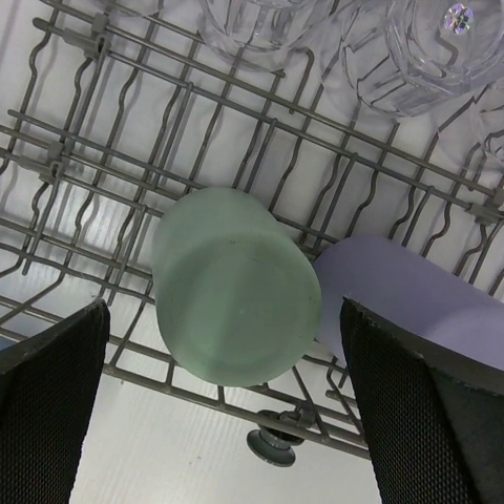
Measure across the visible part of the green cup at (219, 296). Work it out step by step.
Real span ≈ 5.8 cm
Edges: (164, 340), (290, 240)
Apparent span = sqrt((290 - 164)^2 + (340 - 240)^2) = 161 px
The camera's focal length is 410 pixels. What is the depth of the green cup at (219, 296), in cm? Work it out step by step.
Distance = focal length * real span / apparent span = 410 * 5.8 / 161 = 14.8 cm
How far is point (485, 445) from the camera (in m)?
0.065
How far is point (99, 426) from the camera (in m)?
0.303
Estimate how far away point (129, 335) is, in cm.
28.7
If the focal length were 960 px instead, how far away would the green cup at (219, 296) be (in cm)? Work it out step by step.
Distance = focal length * real span / apparent span = 960 * 5.8 / 161 = 34.6 cm
